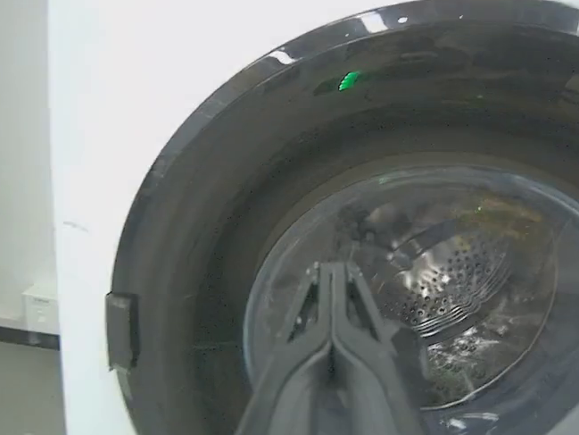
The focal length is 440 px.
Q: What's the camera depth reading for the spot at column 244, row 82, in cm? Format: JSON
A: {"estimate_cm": 28.3}
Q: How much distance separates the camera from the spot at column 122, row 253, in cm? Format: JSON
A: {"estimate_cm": 32.7}
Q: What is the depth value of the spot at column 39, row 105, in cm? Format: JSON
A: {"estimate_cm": 91.8}
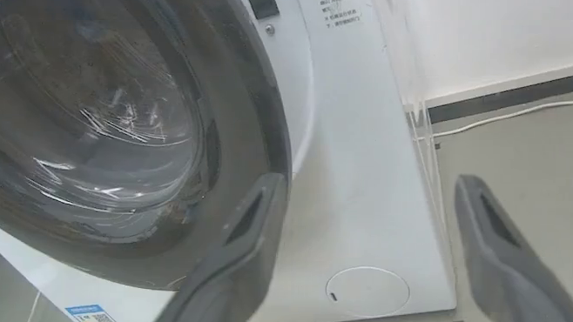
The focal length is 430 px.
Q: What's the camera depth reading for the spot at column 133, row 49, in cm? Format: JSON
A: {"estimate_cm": 45.5}
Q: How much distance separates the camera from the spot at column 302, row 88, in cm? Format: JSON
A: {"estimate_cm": 43.0}
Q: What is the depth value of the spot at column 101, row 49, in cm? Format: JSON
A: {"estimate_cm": 46.8}
